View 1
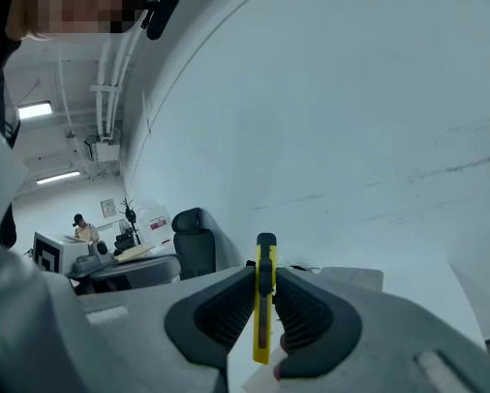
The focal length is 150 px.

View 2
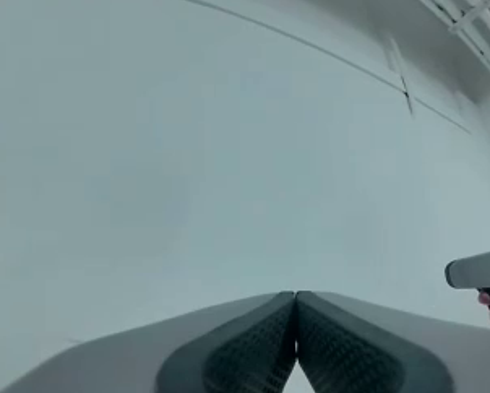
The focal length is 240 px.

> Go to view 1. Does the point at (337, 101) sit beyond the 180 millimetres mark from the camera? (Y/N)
Y
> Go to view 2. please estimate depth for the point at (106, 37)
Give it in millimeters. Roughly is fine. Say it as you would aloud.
six hundred seventeen millimetres
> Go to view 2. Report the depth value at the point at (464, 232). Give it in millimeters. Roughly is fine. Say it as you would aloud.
nine hundred sixty-seven millimetres
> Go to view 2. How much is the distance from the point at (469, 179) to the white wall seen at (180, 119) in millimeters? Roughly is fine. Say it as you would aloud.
one thousand six hundred fifty-five millimetres
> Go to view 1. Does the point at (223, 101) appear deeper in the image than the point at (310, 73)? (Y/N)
Y
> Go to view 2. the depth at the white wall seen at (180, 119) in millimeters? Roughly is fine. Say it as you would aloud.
six hundred thirty-eight millimetres
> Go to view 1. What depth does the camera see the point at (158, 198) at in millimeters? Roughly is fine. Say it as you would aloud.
one thousand six hundred sixty-one millimetres
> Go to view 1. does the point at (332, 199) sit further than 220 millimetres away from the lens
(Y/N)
Y
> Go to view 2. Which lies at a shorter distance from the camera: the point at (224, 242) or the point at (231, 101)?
the point at (224, 242)
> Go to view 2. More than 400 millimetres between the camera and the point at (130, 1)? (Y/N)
Y
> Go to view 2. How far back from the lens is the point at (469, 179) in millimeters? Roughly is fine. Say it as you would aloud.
one thousand one hundred forty-two millimetres
